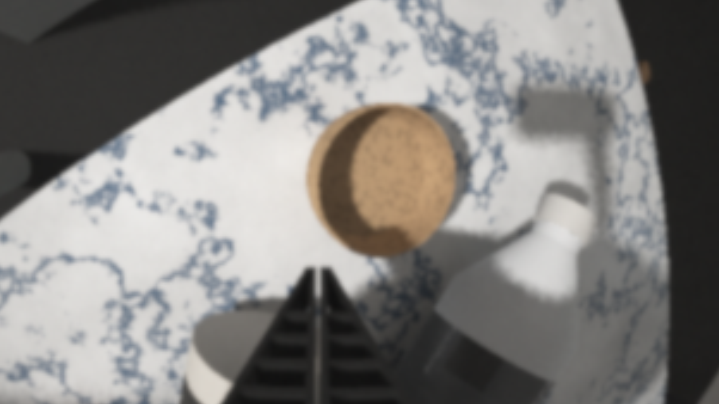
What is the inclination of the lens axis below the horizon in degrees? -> About 64°.
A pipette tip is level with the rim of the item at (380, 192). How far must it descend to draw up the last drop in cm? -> About 1.9 cm.
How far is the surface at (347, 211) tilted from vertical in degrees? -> About 90°.
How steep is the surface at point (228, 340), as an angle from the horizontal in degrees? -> About 90°.
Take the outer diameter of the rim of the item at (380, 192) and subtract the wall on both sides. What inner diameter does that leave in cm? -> About 5.8 cm.
